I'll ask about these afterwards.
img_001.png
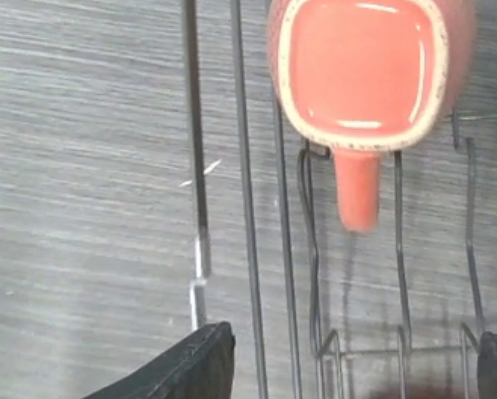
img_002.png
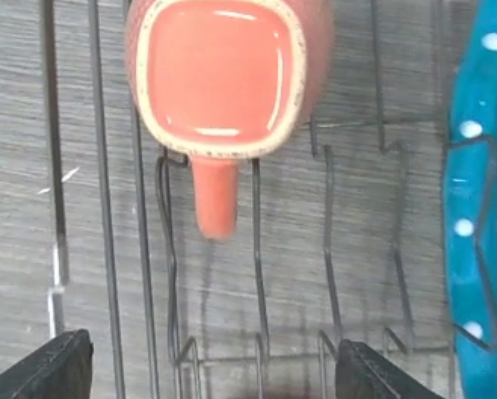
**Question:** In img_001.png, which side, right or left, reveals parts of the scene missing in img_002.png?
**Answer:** Left

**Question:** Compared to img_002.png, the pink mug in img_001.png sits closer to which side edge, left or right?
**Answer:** Right

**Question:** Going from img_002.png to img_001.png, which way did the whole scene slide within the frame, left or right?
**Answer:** Right

